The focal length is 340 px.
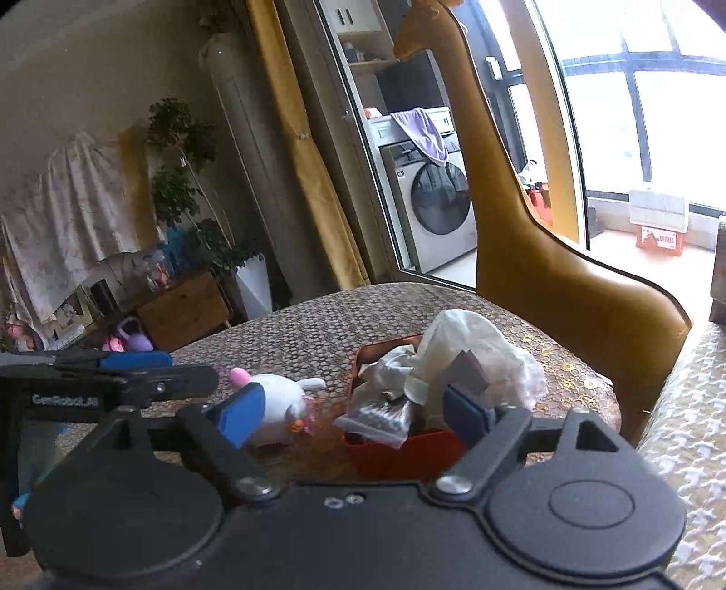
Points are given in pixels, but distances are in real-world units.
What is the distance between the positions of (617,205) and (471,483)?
2.403 meters

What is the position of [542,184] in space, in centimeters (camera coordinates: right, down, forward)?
(131.8, -88.3, 202.1)

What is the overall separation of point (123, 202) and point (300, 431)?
1877 millimetres

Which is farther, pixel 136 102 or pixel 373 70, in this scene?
pixel 373 70

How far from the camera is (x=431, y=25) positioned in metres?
0.579

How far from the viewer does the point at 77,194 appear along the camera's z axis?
1.353m

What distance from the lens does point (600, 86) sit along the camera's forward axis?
1.327 meters

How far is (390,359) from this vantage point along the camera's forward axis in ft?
1.236

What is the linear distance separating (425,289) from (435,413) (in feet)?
1.280

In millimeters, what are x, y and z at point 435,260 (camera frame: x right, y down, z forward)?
(466, -286, 1955)

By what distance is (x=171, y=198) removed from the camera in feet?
5.117

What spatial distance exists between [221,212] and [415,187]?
3.643ft

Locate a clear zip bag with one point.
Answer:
(376, 417)

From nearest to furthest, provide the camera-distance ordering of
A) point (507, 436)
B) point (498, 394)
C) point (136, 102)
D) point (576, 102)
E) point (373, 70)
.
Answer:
point (507, 436) < point (498, 394) < point (136, 102) < point (576, 102) < point (373, 70)

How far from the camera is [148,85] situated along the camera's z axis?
4.586ft

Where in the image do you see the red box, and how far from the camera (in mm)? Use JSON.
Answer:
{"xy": [401, 453], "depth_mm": 285}

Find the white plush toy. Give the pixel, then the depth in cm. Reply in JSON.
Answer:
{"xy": [281, 401], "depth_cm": 38.0}

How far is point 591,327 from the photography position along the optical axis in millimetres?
574

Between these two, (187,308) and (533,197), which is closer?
(187,308)

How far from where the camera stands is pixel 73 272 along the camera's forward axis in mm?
1459

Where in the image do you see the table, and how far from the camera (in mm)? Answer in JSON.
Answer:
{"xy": [318, 331], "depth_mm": 651}
